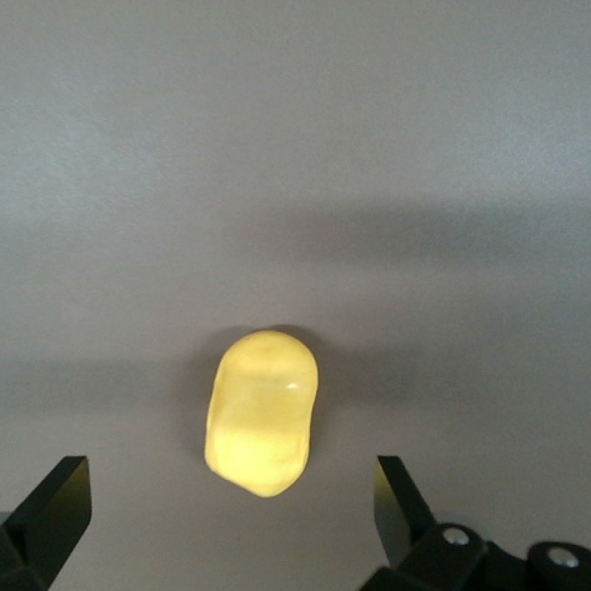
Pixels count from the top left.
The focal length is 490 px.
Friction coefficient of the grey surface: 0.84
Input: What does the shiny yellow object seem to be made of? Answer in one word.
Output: Plastic
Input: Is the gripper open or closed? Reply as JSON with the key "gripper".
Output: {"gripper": "open"}
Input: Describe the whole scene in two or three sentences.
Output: A glossy, rounded yellow object that looks like a potato or a similar piece of toy food lies on a plain grey surface. Two black gripper fingers come in from the bottom left and bottom right corners. Soft shadows fall across the surface around the object.
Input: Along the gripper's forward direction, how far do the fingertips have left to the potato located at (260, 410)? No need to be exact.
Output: 0.08 metres.
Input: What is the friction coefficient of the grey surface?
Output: The friction coefficient of the grey surface is 0.84.
